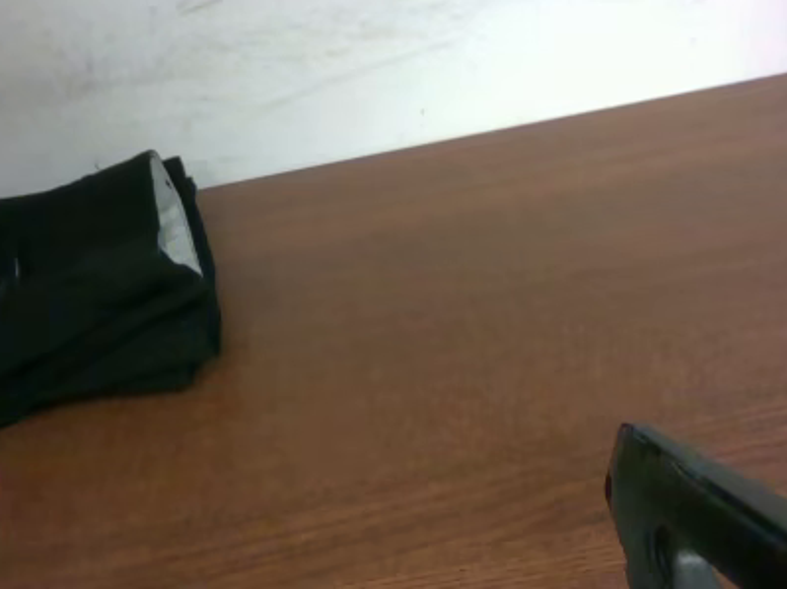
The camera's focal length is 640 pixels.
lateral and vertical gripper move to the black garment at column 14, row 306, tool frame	0.17 meters to the left / 0.13 meters down
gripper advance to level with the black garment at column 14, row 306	0.25 meters
